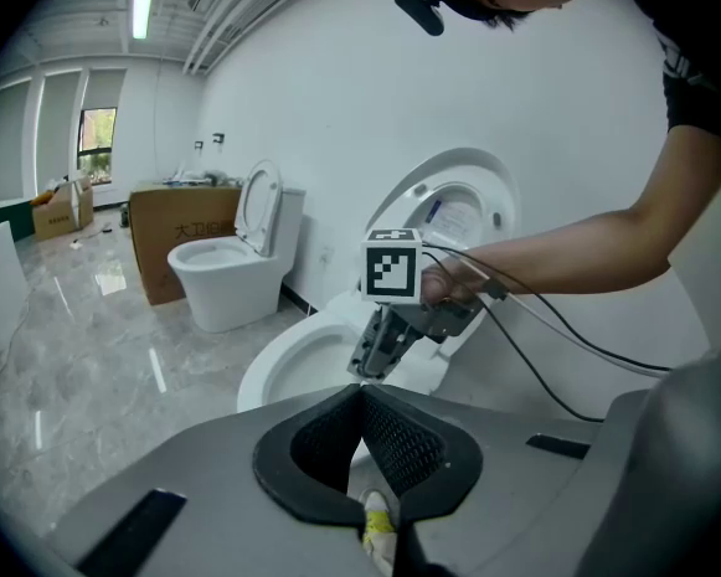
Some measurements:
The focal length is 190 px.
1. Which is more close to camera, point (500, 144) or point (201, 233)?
Point (500, 144)
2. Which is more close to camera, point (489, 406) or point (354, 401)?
Point (354, 401)
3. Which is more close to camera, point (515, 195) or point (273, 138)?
Point (515, 195)
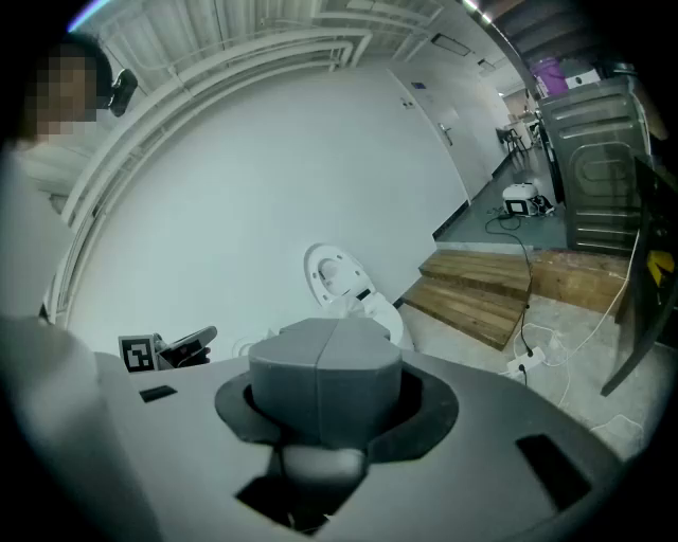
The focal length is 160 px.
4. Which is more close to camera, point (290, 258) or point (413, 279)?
Point (290, 258)
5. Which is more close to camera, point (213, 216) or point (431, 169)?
Point (213, 216)
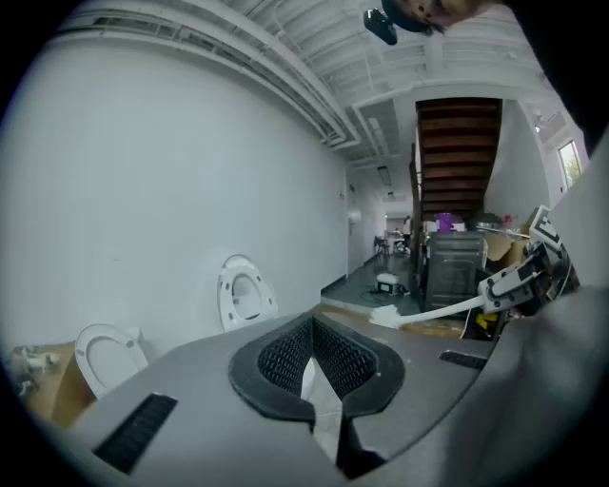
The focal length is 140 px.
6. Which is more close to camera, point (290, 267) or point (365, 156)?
Point (290, 267)
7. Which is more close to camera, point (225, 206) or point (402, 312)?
Point (225, 206)
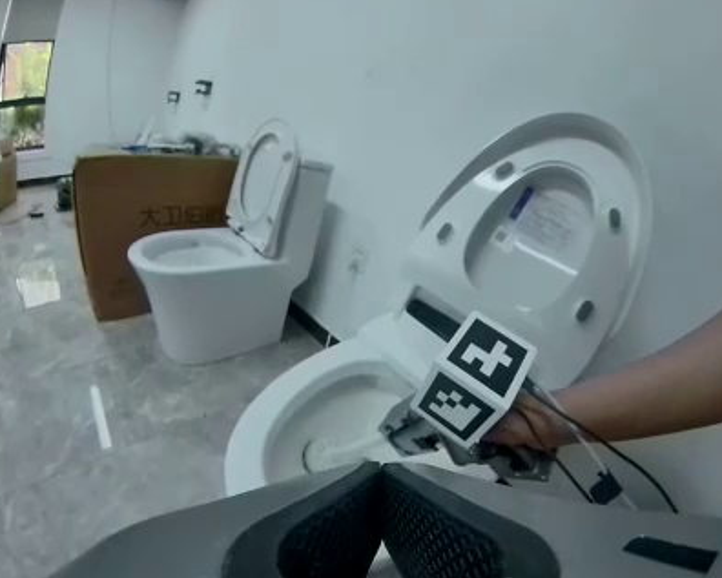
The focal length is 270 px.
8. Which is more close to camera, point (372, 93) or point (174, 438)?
Point (174, 438)
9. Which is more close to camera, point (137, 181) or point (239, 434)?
Point (239, 434)
